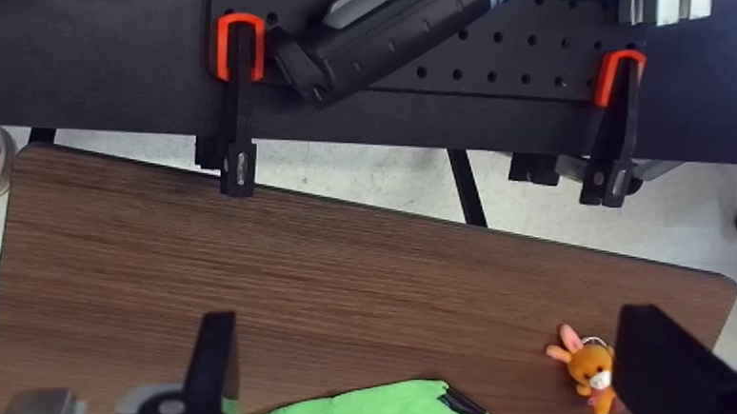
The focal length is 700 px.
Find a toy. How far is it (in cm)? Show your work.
Position in the image: (585, 354)
Opposite edges: (559, 326), (615, 397)
Size in pixels = √((615 − 559)² + (397 − 326)²) = 90 px
Physical size ≈ 7.9 cm
Distance = focal length × physical size / size in pixels = 700 × 7.9 / 90 = 61.4 cm
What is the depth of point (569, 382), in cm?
66.0
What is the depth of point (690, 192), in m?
1.534
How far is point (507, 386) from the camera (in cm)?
64.5
